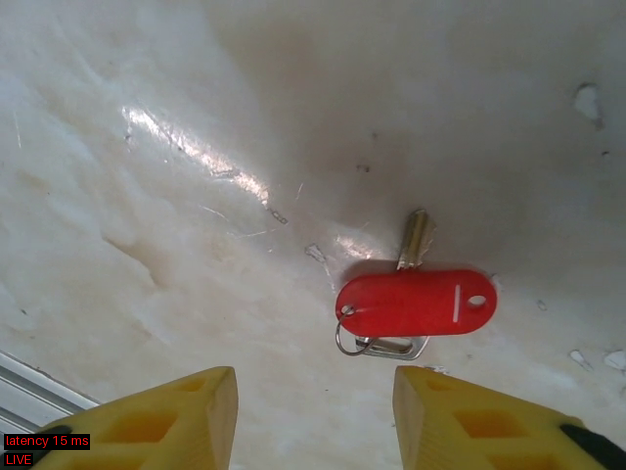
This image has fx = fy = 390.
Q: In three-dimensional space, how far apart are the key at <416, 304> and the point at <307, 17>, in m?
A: 0.084 metres
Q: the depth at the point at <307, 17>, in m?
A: 0.094 metres
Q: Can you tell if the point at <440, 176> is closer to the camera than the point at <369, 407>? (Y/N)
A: Y
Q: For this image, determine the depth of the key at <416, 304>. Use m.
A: 0.117 metres
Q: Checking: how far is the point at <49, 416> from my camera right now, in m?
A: 0.182 metres
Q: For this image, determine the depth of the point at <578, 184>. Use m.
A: 0.100 metres
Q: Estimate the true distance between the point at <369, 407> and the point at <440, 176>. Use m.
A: 0.091 metres
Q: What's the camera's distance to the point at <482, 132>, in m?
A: 0.098 metres
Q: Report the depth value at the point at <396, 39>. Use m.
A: 0.093 metres
